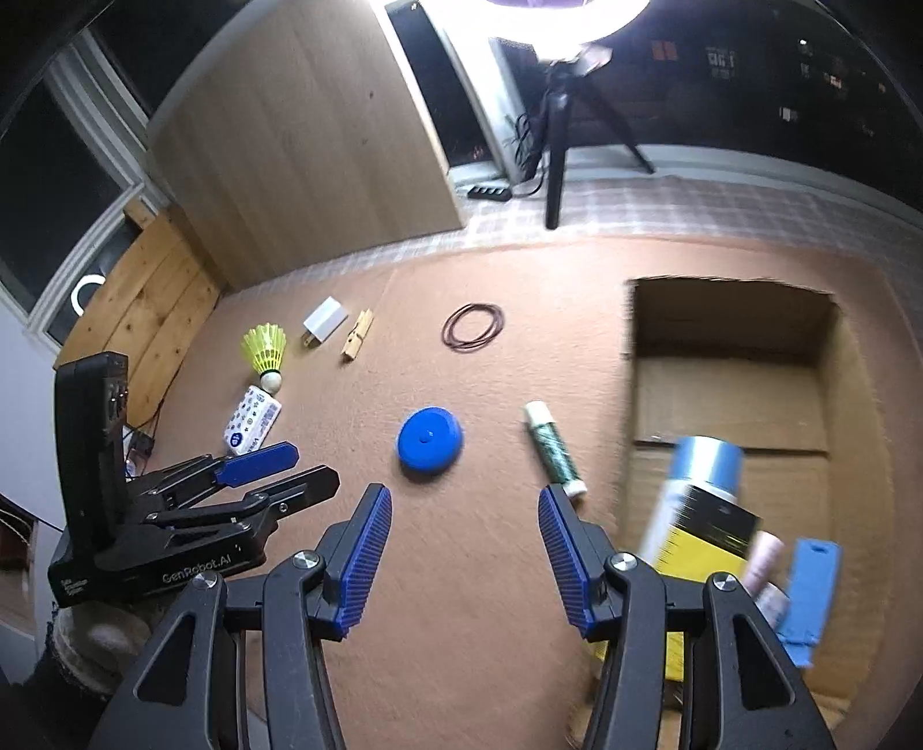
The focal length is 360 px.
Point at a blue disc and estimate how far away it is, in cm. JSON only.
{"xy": [428, 439], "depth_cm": 25.7}
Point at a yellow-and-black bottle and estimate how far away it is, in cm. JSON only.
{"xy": [697, 512], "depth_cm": 14.6}
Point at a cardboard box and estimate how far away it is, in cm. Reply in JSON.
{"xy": [727, 392], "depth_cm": 19.5}
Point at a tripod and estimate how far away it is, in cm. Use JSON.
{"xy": [555, 115], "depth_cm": 27.3}
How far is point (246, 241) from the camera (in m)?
0.519
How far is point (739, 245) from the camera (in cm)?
25.1
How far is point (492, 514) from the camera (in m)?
0.226
